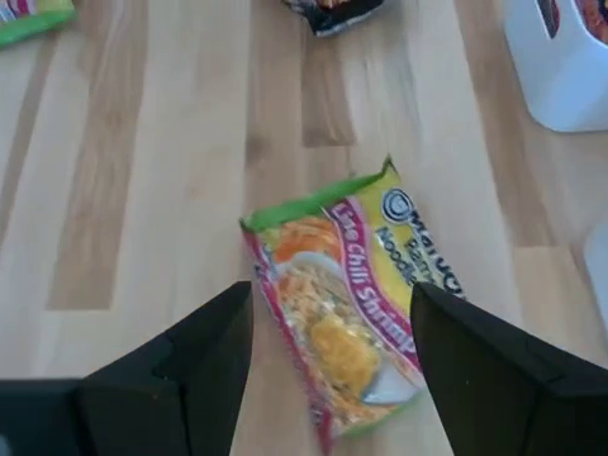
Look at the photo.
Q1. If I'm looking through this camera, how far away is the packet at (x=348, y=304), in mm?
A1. 220 mm

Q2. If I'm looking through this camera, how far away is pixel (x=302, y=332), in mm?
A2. 217 mm

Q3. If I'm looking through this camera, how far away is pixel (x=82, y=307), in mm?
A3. 272 mm

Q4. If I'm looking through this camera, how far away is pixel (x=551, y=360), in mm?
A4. 66 mm

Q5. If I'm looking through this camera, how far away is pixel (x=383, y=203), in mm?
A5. 247 mm

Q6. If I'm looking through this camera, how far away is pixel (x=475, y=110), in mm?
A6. 308 mm

